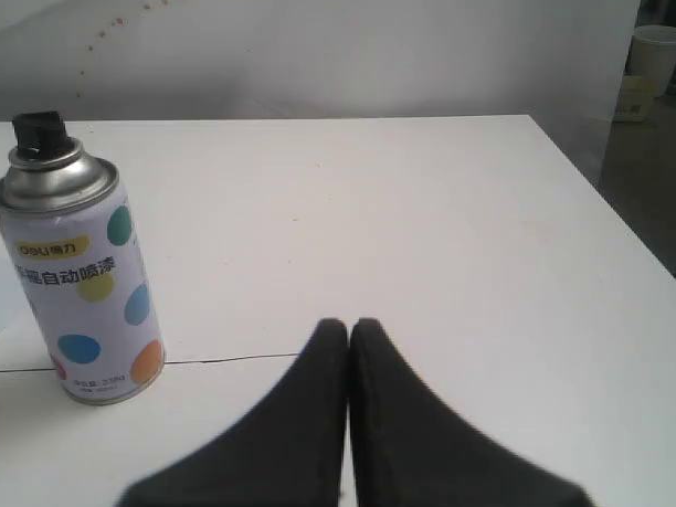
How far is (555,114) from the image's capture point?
735 millimetres

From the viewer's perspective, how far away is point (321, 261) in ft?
1.46

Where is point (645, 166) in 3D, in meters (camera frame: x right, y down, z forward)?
(1.361, -0.387, 2.414)

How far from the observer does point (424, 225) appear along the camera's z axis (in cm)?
49.3

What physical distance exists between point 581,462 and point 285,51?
22.82 inches

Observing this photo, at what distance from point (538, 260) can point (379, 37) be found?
1.256ft

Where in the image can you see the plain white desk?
[452,235]

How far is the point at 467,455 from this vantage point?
0.07 meters

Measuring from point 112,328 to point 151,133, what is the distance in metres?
0.41

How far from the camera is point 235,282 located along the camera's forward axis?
42.4 centimetres

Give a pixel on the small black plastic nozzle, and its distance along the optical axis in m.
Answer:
(38, 134), 0.249 m

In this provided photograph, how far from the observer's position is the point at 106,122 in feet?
2.22

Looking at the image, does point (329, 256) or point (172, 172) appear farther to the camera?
point (172, 172)

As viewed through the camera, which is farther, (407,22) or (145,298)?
(407,22)

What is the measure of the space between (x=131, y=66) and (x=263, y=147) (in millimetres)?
231

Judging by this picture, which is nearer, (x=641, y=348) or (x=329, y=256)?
(x=641, y=348)

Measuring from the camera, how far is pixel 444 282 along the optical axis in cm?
42.8

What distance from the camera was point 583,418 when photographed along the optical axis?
1.071ft

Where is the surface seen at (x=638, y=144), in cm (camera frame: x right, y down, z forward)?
(143.9, -52.4, 260.6)

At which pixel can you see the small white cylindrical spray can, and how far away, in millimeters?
(82, 291), 277 millimeters
